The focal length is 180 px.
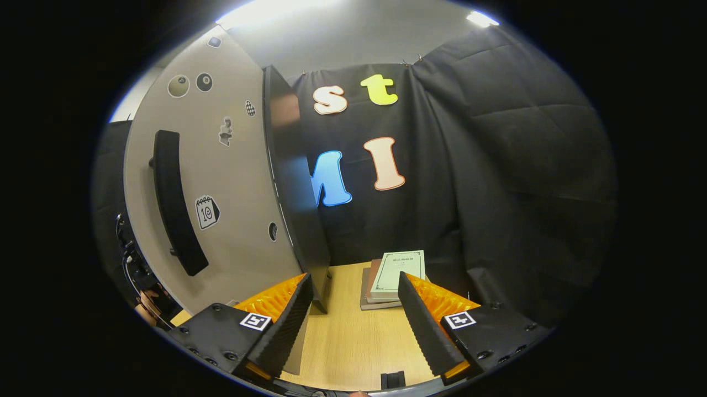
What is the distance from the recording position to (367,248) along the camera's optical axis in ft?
2.688

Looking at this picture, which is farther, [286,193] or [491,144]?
[491,144]

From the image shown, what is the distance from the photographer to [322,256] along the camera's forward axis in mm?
578

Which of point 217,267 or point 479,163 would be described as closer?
point 217,267

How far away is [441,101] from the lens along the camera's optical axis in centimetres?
62.6

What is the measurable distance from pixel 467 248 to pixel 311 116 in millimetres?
1063

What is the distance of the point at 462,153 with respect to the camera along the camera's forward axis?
24.60 inches

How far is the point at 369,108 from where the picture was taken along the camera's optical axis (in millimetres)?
762

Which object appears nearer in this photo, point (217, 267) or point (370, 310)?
point (217, 267)

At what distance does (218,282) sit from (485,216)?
0.839 metres

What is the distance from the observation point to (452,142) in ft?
2.109

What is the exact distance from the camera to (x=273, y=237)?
310 millimetres

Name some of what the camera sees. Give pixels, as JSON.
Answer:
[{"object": "wooden table", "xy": [353, 352]}]

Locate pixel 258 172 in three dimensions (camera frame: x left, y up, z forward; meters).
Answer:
(0.184, 0.066, 0.294)

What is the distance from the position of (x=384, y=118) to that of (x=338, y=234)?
0.679 metres

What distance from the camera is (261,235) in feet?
0.889

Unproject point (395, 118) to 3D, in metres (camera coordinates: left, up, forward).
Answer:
(-0.200, 0.468, 0.750)

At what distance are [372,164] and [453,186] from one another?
1.279 ft
